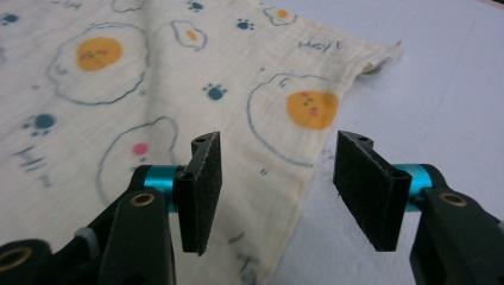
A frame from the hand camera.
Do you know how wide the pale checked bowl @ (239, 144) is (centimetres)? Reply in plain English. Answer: I don't see any pale checked bowl in this image.
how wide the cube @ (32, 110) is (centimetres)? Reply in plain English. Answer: This photo doesn't show any cube.
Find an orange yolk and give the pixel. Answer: (312, 108)
